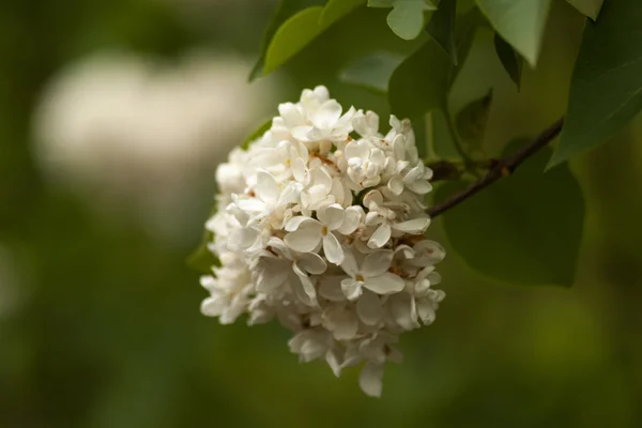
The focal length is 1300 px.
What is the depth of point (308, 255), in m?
0.46
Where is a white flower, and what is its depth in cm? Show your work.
Pixel: (327, 237)
Edges: (302, 93), (366, 393)
Apparent size = sqrt((366 - 302)^2 + (393 - 93)^2) = 307 px
Real size ≈ 11.0 cm
Distance = focal length * real size / apparent size = 1300 * 11.0 / 307 = 46.6 cm
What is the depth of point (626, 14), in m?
0.44
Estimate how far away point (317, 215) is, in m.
0.45
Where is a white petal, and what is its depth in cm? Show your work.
Pixel: (384, 284)
Edges: (364, 284), (404, 284)
Apparent size = 404 - 364 = 40 px
Real size ≈ 1.4 cm
Distance = focal length * real size / apparent size = 1300 * 1.4 / 40 = 45.5 cm
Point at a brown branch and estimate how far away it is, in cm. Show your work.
Pixel: (500, 169)
Edges: (431, 216), (563, 124)
Apparent size = sqrt((563 - 431)^2 + (216 - 124)^2) = 161 px
Real size ≈ 6.2 cm
Distance = focal length * real size / apparent size = 1300 * 6.2 / 161 = 50.1 cm
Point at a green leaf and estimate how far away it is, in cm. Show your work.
Pixel: (520, 225)
Edges: (446, 234), (583, 217)
Apparent size = sqrt((583 - 446)^2 + (234 - 217)^2) = 138 px
Real size ≈ 5.8 cm
Distance = focal length * real size / apparent size = 1300 * 5.8 / 138 = 54.6 cm
